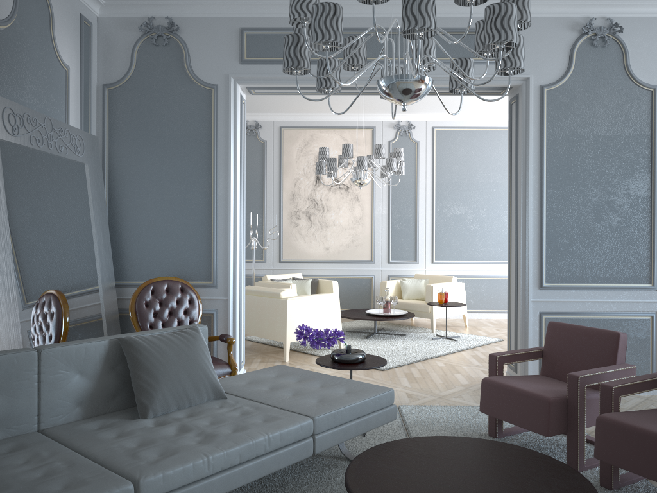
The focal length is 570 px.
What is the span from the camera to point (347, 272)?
7.68 m

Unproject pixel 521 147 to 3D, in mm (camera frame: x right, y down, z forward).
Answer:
(1373, -629, 4039)

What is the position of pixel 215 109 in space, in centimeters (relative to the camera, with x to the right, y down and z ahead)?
(-80, -90, 403)

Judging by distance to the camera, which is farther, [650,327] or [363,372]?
[363,372]

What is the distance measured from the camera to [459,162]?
766 centimetres

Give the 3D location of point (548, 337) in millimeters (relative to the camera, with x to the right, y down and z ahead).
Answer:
(1257, 580, 3253)

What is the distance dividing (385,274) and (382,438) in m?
4.63

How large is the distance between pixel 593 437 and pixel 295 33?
8.49ft

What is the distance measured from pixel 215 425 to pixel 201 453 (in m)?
0.27

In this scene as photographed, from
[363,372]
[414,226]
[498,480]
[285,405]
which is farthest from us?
[414,226]

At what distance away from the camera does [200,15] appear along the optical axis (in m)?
4.04

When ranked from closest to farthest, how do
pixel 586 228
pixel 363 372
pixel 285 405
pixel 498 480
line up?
pixel 498 480 → pixel 285 405 → pixel 586 228 → pixel 363 372

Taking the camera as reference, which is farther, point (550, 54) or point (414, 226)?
point (414, 226)

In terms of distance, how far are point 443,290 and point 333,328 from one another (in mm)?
1411

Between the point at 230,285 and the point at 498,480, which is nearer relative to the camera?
the point at 498,480

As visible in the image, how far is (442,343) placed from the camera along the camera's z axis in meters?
5.82

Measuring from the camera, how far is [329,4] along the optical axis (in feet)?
6.51

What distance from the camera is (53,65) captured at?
3.42 meters

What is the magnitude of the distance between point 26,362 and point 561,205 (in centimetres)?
343

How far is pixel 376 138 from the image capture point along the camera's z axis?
7.67 m

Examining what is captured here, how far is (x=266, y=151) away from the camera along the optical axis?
769 cm

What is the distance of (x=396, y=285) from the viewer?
7.13 m

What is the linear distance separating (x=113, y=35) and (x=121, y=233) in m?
1.41
